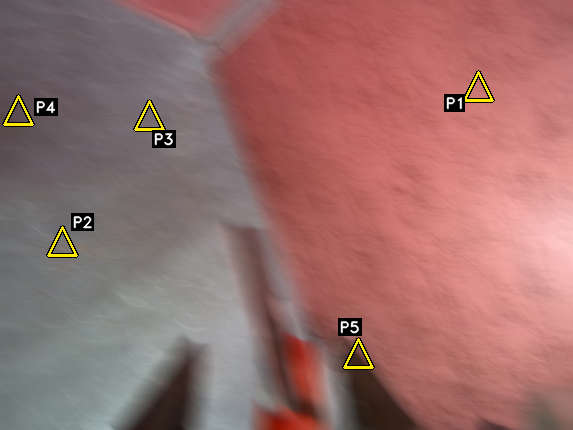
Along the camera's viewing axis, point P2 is 8.5 inches out.
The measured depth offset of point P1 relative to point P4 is 7.4 inches.
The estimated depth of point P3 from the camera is 13.2 inches.
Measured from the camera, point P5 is 3.3 inches away.
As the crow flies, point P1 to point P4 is 23.3 inches.
